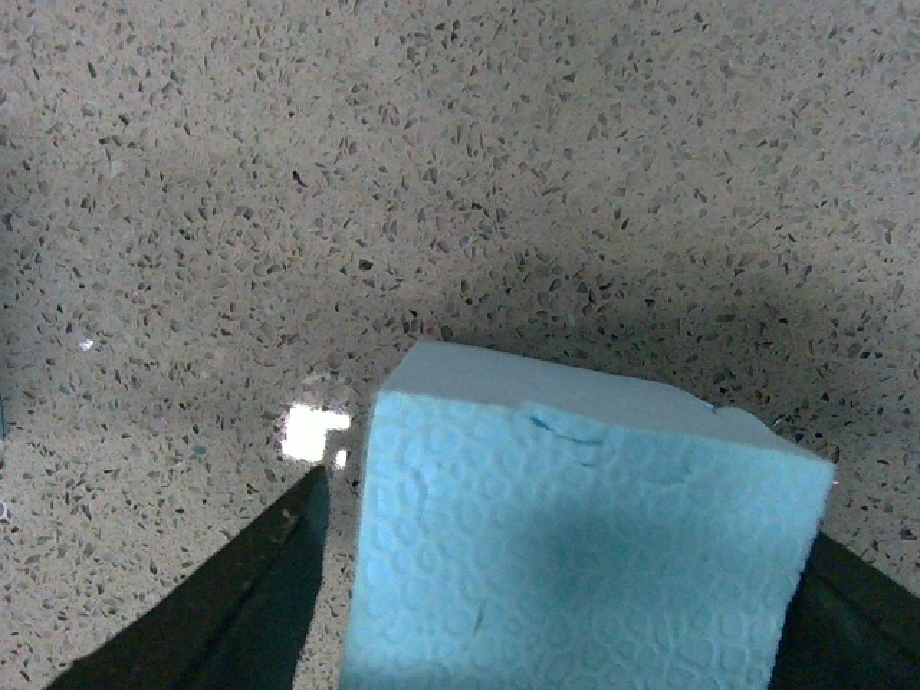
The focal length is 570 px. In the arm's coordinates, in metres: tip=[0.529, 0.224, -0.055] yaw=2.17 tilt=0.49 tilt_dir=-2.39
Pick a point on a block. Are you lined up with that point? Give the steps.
Block: pixel (577, 528)
Where the gripper would land: (505, 480)
Offset right in the image ≈ 0.009 m
Offset up in the image ≈ 0.002 m
Image right, in the arm's axes = (cos(yaw), sin(yaw)) = (cos(2.17), sin(2.17)) = (-0.564, 0.826)
Image up, in the arm's axes = (-sin(yaw), cos(yaw)) = (-0.826, -0.564)
Move = offset right × image right + offset up × image up = 0.009 × (-0.564, 0.826) + 0.002 × (-0.826, -0.564) = (-0.007, 0.006) m
Target = tip + move = (0.529, 0.224) + (-0.007, 0.006) = (0.522, 0.230) m
Distance to move = √((-0.007)² + 0.006²) = 0.009 m
Lined up (within 0.02 m)? 0.009 < 0.02, so yes
